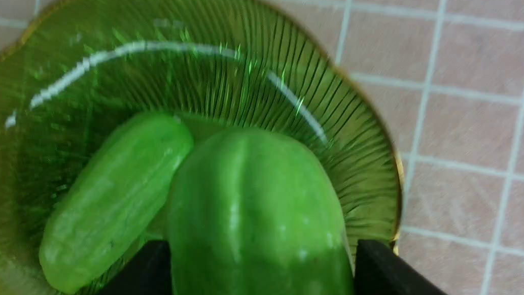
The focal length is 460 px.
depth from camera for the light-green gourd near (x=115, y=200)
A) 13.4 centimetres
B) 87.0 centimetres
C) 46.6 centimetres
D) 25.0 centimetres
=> D)
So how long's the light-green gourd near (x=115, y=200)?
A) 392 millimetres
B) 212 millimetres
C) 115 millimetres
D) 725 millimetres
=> C)
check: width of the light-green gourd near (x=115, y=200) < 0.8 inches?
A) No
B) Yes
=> A)
